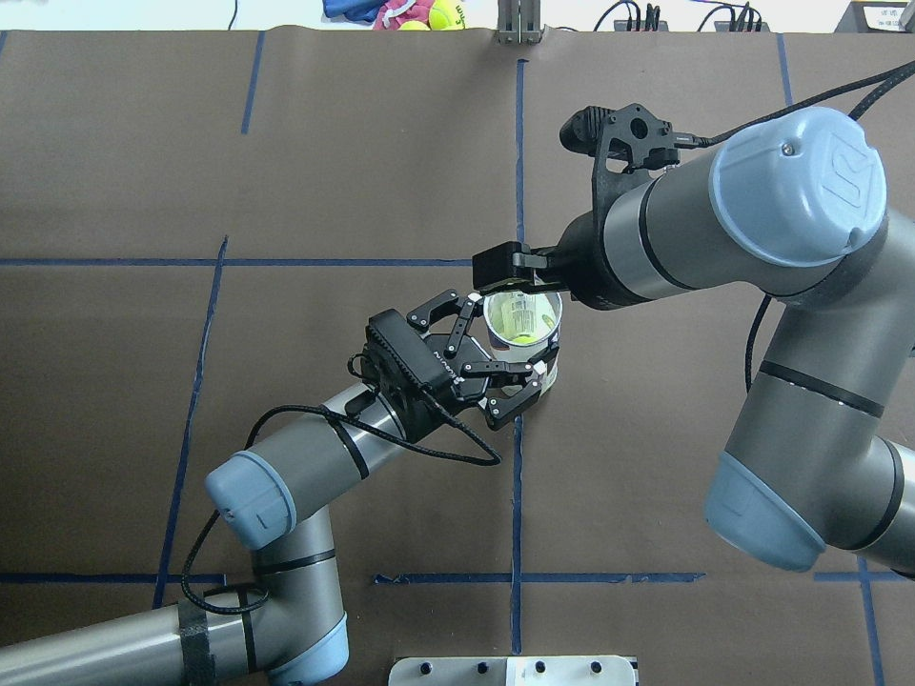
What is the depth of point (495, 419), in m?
0.613
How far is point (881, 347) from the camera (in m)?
0.375
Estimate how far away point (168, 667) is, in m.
0.546
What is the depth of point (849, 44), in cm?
103.2
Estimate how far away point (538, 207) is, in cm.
93.0
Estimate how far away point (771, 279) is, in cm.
36.3
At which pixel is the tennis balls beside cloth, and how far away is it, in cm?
(443, 14), 111.6 cm
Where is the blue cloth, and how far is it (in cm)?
(364, 12), 118.0 cm
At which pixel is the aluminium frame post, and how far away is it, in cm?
(518, 21), 99.1 cm
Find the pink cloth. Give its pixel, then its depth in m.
(392, 14), 1.160 m
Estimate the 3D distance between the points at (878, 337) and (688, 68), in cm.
76.9
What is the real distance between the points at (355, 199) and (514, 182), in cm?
22.4
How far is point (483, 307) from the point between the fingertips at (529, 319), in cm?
5.5
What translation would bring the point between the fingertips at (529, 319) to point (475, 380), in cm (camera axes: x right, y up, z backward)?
-5.0, -5.9, 5.8
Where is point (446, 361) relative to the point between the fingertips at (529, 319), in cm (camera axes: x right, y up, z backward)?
-7.8, -4.1, 5.3
